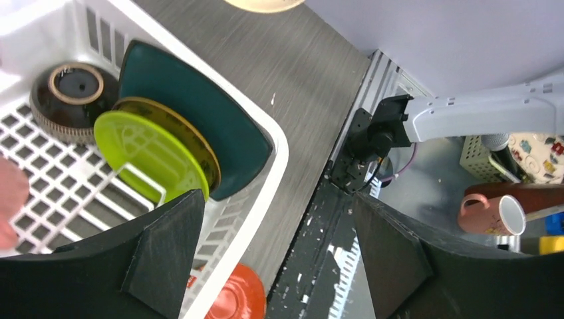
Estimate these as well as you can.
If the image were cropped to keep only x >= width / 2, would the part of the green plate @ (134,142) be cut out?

yes

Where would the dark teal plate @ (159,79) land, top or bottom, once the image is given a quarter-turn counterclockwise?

bottom

